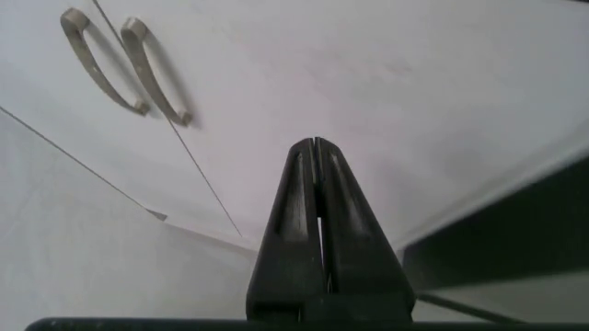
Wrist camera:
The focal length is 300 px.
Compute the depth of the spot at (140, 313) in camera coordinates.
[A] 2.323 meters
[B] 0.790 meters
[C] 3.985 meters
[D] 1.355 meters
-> B
